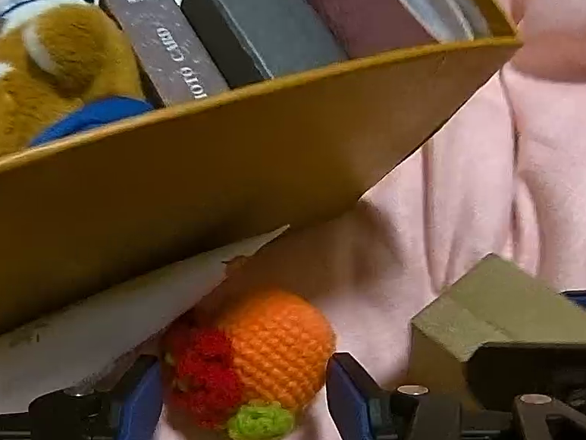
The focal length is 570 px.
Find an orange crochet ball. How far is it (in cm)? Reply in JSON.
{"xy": [281, 337], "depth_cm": 15.8}
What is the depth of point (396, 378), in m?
0.20
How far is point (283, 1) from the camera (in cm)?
17.7
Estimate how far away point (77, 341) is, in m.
0.15
